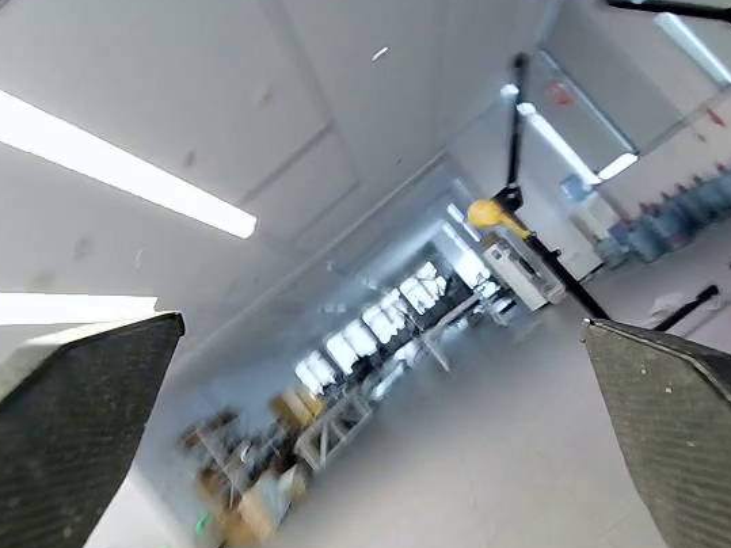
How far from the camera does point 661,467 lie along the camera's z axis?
0.067m

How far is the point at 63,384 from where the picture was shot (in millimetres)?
63

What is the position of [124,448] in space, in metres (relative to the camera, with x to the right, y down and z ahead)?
(-0.045, 0.033, 0.079)

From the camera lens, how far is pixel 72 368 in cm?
6.5

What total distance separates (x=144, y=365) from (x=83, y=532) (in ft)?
0.097

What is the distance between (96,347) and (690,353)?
0.319ft

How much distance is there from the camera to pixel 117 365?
0.254ft

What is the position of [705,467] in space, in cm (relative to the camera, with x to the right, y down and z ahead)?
(5.0, 2.9, 5.7)

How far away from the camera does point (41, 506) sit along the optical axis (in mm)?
58

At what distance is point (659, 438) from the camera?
0.221 feet

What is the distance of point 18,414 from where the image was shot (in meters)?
0.056

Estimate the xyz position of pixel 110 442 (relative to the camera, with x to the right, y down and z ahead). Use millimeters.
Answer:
(-44, 30, 74)

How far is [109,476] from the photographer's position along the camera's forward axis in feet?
0.242

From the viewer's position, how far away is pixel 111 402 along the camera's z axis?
7.5cm
